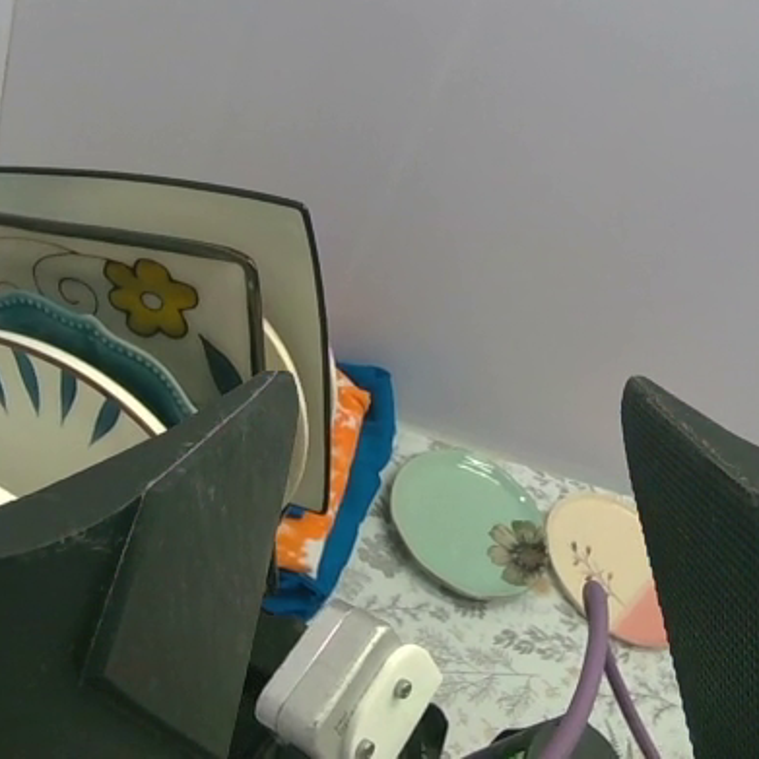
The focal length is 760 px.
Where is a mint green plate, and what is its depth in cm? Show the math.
Location: (464, 517)
Edges: (408, 463), (529, 584)
Apparent size = √((529 − 408)² + (584 − 463)²) = 171 px
Real size ≈ 19.1 cm
Distance from the camera = focal length × real size ÷ apparent size = 760 × 19.1 ÷ 171 = 84.9 cm
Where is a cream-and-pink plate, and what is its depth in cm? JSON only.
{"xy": [594, 534], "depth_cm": 95.6}
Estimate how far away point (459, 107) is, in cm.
75.3
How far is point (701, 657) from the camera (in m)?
0.099
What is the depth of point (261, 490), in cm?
12.7
